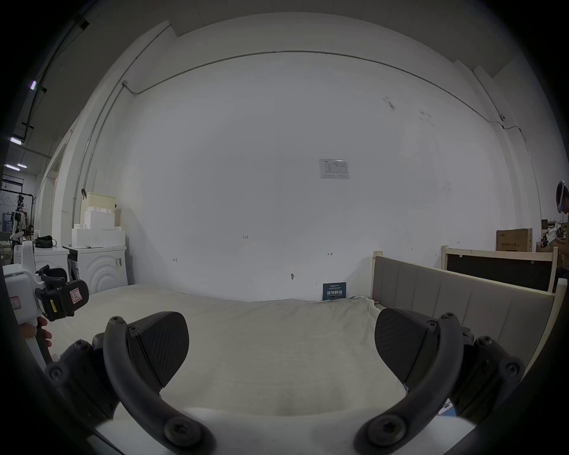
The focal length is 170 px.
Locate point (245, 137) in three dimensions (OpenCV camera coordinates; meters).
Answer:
(-0.325, -0.743, 1.233)

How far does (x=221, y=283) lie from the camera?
118.2 cm

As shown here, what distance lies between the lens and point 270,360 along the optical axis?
0.49 metres

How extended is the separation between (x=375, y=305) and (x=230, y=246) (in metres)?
1.06

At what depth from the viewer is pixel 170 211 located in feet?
4.04

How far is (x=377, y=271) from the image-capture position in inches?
38.74

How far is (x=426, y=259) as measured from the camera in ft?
3.67

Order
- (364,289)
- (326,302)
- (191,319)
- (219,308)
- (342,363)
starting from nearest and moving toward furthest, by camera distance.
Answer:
(342,363) → (191,319) → (219,308) → (326,302) → (364,289)

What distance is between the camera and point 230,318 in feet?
2.67

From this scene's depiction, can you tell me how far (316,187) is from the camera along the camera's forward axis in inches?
46.88

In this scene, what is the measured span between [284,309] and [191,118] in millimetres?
1875

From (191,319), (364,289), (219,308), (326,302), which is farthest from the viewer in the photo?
(364,289)

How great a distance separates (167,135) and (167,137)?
1.18 inches

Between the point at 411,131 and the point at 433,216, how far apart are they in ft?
2.76

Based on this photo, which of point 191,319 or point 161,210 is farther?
point 161,210

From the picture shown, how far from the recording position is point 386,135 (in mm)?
1180

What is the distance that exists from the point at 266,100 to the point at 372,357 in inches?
74.16

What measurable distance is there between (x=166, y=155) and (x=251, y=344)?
1.69 metres

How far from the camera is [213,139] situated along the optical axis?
4.094 ft

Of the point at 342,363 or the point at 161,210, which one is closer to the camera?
the point at 342,363

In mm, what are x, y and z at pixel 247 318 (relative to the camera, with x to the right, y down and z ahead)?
(-204, 499, 825)

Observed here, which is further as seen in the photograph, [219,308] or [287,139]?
[287,139]

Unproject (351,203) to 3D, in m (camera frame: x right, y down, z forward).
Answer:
(0.496, -0.180, 1.175)
